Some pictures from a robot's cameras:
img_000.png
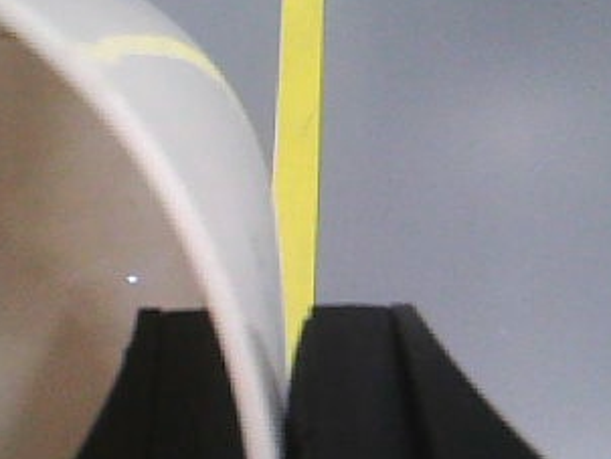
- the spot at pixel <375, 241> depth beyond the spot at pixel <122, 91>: 108.6 cm
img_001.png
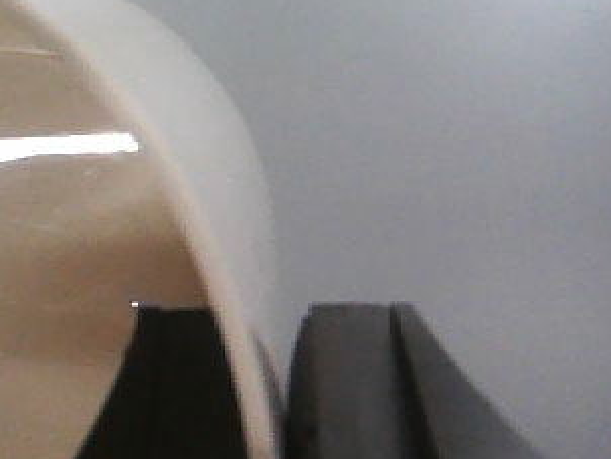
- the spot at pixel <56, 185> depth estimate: 17.3 cm
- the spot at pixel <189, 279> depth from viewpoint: 18.4 cm
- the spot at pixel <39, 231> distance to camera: 17.3 cm
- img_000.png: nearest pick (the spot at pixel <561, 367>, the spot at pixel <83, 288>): The spot at pixel <83, 288>
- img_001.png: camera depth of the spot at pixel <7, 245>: 17.3 cm
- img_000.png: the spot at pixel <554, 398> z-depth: 111.7 cm
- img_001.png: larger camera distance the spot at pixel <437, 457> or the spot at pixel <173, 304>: The spot at pixel <173, 304>
